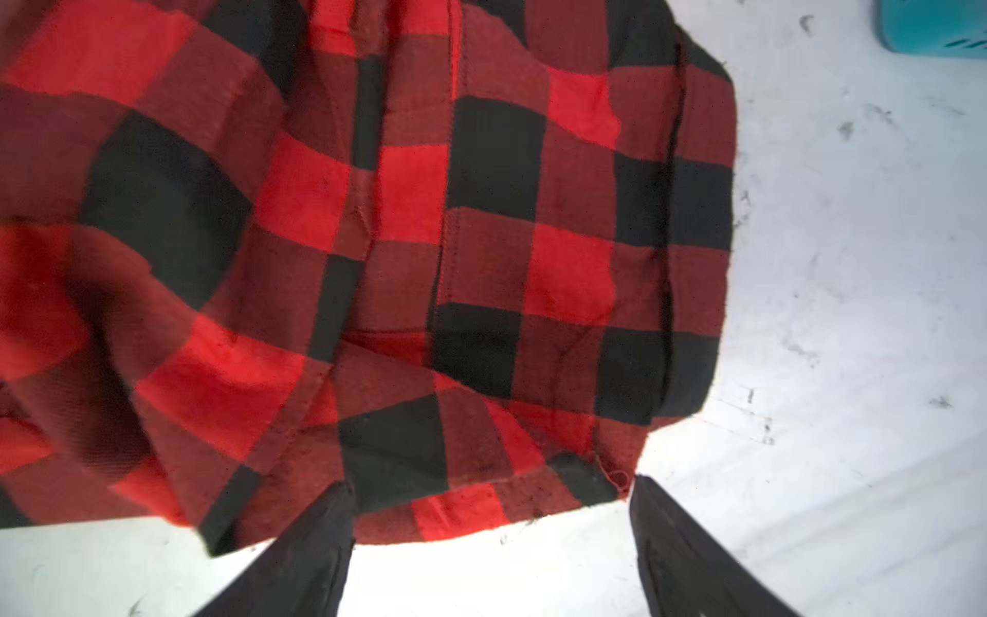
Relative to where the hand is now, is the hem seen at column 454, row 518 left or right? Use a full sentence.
To reach the hem seen at column 454, row 518, the hand has to go left.

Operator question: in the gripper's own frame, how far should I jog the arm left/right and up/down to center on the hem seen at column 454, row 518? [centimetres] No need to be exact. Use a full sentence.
To line the gripper up with the hem seen at column 454, row 518 in its own frame, it should move 1 centimetre left and 7 centimetres down.

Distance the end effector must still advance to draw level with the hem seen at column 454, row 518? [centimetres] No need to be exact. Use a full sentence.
Only counting the approach direction, the hem seen at column 454, row 518 is forward of the fingertip plane by 4 centimetres.

